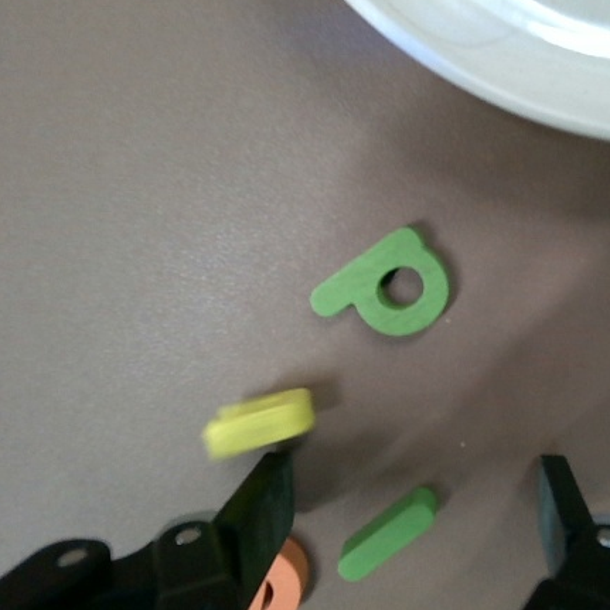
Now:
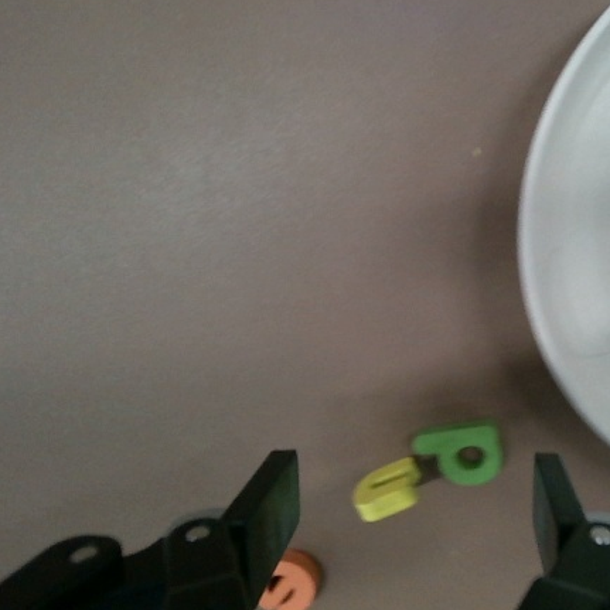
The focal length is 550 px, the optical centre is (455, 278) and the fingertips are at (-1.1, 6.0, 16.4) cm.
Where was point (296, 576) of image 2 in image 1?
[278, 571]
